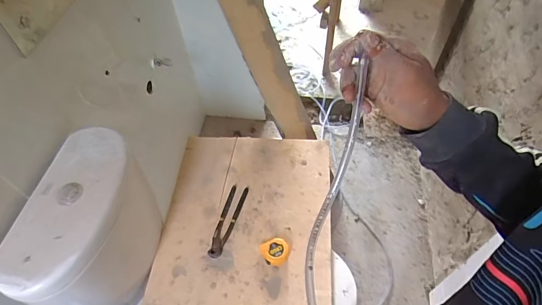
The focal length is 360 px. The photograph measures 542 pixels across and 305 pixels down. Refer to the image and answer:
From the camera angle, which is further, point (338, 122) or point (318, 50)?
point (318, 50)

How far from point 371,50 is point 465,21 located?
47.99 inches

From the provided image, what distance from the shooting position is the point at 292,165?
1.118m

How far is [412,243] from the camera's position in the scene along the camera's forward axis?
1422 mm

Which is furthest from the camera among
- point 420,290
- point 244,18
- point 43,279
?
point 420,290

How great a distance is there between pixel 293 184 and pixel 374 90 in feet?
2.347

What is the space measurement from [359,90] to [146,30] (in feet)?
4.281

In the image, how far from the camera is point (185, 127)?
199.4 cm

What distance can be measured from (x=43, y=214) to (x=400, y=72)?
0.695 m

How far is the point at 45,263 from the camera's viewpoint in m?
0.633

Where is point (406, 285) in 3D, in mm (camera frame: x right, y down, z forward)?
(511, 501, 1344)

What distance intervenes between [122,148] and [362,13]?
2123 mm

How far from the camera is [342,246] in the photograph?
143.5cm

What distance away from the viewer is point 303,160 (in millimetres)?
1127

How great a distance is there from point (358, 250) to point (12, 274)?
3.752ft

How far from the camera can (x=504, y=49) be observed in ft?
3.058

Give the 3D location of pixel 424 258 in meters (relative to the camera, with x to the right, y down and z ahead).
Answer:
(0.602, 0.415, 1.396)

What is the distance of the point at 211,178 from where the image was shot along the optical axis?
110.3 cm

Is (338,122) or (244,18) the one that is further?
(338,122)

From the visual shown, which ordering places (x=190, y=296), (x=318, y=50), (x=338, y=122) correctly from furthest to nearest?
1. (x=318, y=50)
2. (x=338, y=122)
3. (x=190, y=296)

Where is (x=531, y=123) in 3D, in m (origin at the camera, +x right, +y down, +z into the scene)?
(0.586, -0.066, 0.799)

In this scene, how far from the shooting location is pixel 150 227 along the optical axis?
1069mm

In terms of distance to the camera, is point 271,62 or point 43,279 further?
point 271,62
